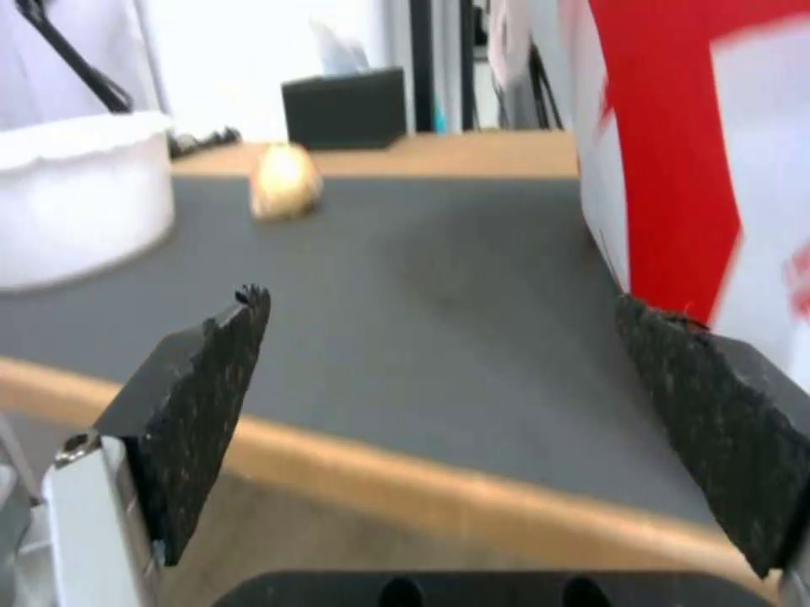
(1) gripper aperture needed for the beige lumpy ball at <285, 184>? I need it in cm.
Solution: 7.9 cm
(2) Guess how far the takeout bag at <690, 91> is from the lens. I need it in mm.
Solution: 153 mm
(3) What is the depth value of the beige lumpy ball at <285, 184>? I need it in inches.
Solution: 18.2 in
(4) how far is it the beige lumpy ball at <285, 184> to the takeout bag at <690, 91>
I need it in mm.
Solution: 395 mm
